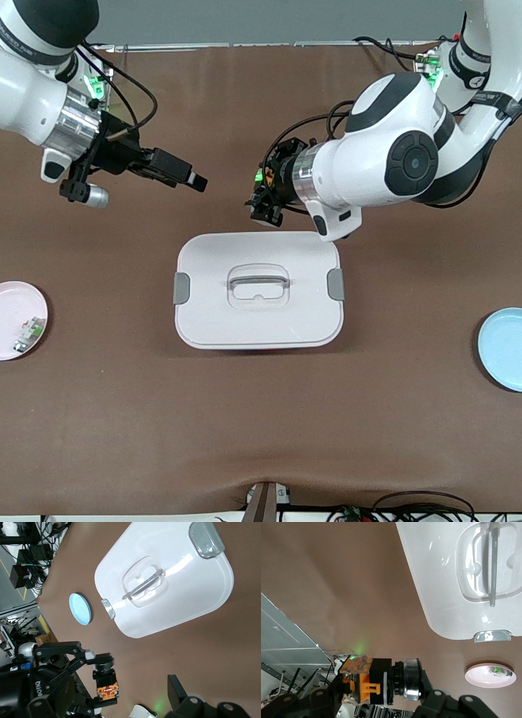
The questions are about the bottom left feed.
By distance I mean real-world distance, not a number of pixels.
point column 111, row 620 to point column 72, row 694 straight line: 61.8 centimetres
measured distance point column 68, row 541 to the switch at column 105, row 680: 72.8 centimetres
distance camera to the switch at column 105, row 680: 23.8 centimetres
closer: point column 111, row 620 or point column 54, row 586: point column 111, row 620
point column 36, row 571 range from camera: 102.5 centimetres
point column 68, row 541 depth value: 73.8 centimetres
